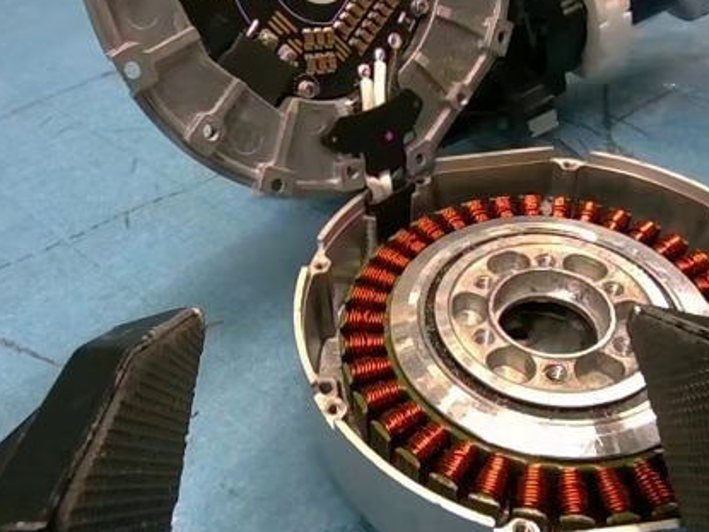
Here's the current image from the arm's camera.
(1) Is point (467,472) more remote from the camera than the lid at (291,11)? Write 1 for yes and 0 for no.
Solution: 0
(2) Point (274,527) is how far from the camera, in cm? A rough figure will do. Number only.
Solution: 12
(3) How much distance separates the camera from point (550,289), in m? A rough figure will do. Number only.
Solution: 0.13
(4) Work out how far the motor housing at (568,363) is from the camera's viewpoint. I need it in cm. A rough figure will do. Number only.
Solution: 11
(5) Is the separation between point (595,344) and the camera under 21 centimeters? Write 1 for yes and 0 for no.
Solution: 1
